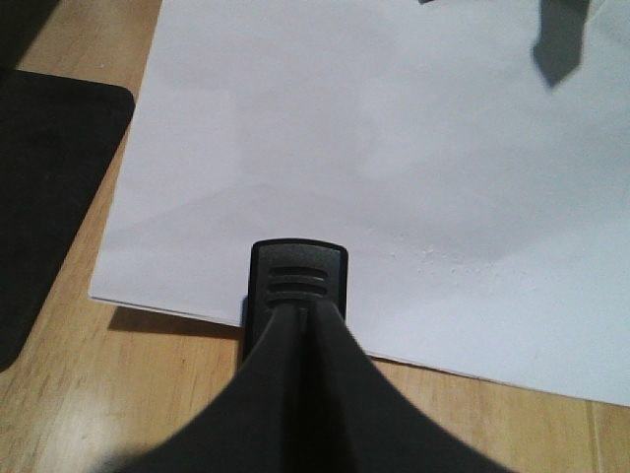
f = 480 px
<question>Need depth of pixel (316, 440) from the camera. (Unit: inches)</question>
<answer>I'd estimate 3.3 in.</answer>
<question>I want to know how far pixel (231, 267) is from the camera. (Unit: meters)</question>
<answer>Depth: 0.219 m.</answer>
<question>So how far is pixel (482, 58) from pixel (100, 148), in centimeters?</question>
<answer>approx 23.6 cm</answer>
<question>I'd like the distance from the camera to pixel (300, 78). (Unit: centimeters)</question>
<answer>Roughly 27.5 cm.</answer>
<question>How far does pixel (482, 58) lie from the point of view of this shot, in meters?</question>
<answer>About 0.303 m from the camera.</answer>
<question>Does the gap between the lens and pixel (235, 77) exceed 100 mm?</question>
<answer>Yep.</answer>
